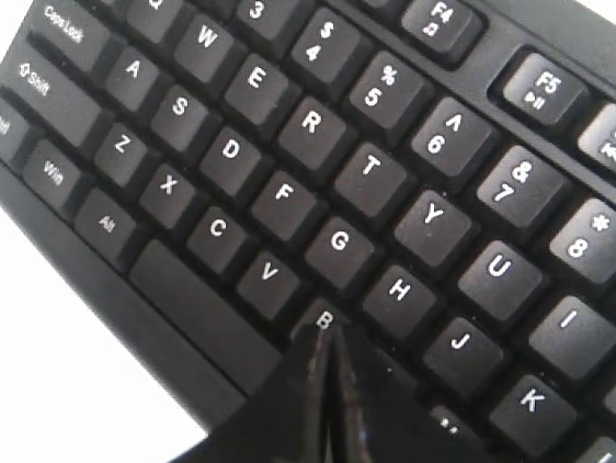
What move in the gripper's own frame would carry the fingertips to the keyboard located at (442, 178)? right 2.7 centimeters; up 4.3 centimeters; forward 2.3 centimeters
